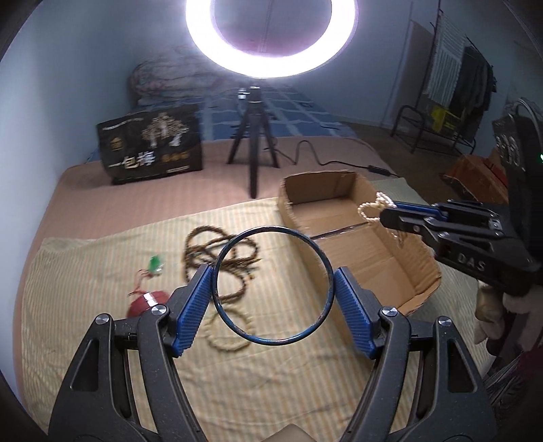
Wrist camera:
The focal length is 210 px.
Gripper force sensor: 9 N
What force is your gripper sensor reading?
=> My gripper force sensor reads 9 N.
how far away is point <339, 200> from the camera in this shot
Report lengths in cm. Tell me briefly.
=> Point <339, 200> has a depth from the camera of 39.3 cm.
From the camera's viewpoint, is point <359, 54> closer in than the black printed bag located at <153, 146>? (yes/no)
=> no
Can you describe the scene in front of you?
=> You are looking at a light table with an open box on the right, a tangle of brown cords in the middle, and small red and green items on the left. Behind them are a black bag with a printed design and a lit ring light on a stand. A bed and a rack with hanging cloth are in the background.
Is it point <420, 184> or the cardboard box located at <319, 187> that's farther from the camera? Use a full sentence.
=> Of the two, point <420, 184> and the cardboard box located at <319, 187>, the farther is point <420, 184>.
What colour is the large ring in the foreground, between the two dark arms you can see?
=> The ring is blue.
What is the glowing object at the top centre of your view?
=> A ring light
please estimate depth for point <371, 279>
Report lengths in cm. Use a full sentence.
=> From the look of it, point <371, 279> is 27.3 cm from the camera.
